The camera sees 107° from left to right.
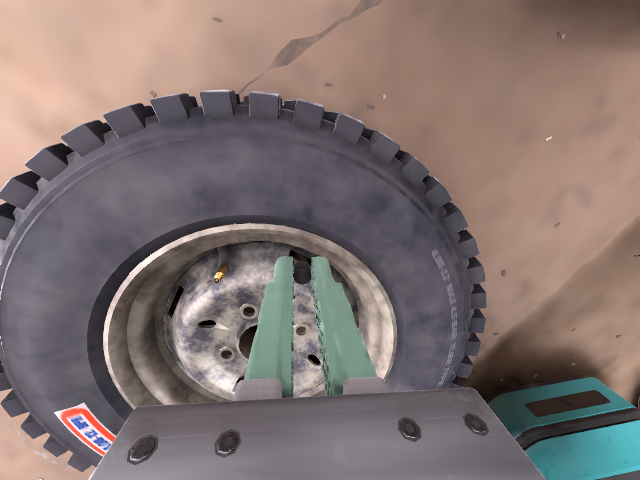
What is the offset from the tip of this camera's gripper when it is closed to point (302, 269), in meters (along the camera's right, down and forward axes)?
(0.001, 0.000, -0.012)

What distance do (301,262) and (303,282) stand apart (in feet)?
0.046

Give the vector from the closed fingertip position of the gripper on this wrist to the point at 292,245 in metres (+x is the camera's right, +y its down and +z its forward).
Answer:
(-0.021, -0.013, 0.120)

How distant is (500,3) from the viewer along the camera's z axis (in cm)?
28.1

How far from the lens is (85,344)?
241 millimetres

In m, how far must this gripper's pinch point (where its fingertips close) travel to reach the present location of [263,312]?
0.067

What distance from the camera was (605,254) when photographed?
0.421 m

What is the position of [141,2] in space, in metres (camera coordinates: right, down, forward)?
(-0.185, -0.246, 0.247)

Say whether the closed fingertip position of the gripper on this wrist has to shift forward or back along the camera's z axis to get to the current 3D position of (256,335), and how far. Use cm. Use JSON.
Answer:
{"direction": "back", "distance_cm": 7.8}

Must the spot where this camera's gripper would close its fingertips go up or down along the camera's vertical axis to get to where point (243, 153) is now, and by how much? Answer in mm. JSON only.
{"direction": "up", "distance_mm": 89}

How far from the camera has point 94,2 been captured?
243mm

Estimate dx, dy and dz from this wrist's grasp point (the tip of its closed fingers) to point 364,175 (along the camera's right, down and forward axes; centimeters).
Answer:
(5.2, -7.6, 4.2)

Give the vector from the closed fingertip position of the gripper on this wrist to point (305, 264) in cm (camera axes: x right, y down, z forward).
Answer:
(0.3, -0.3, -0.5)

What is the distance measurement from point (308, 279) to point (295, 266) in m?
0.013

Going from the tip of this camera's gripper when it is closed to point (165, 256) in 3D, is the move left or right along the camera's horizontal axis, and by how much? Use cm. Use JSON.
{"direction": "left", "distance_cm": 13.6}

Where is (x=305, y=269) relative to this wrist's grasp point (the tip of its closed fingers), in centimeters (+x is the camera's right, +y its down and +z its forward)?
(0.3, 0.0, -1.2)

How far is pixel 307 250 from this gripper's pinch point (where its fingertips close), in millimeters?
124

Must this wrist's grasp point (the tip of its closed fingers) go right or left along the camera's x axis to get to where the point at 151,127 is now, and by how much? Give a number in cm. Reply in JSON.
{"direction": "left", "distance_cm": 12.0}

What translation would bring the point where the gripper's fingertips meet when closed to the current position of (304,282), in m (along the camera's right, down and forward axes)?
(0.002, 0.009, -0.009)
